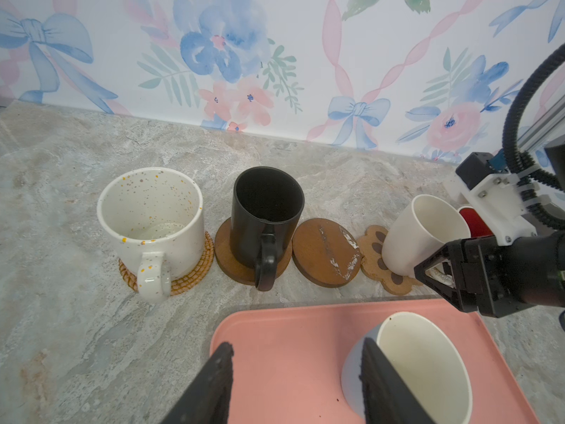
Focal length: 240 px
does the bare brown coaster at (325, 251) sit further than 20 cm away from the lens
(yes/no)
Yes.
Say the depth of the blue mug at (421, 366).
22 cm.
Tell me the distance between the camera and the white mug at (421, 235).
29 cm.
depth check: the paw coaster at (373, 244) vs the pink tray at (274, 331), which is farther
The paw coaster.
